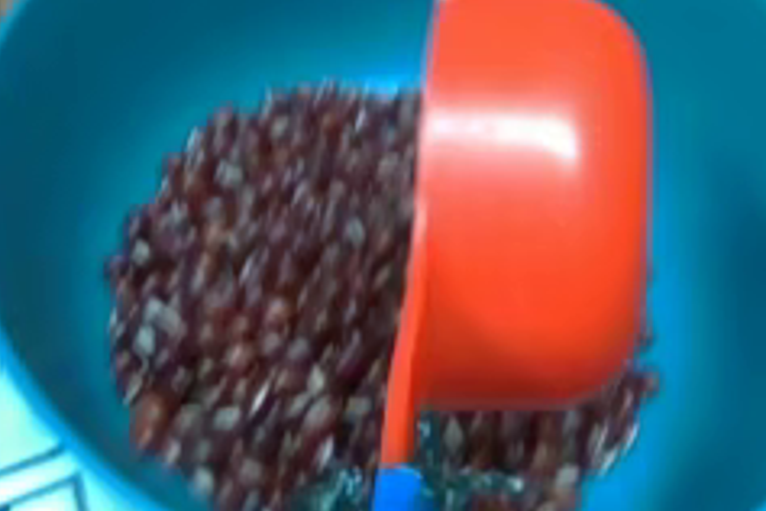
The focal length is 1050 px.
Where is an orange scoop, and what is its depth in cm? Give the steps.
Position in the image: (528, 224)
Edge pixels: (416, 221), (644, 247)
Span in the image = √((644 − 416)² + (247 − 221)²) = 229 px
Real span ≈ 3.1 cm
Distance = focal length × real span ÷ span in the image = 1050 × 3.1 ÷ 229 = 14.2 cm
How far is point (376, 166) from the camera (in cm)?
24.4
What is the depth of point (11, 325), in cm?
16.5
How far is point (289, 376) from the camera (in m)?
0.20
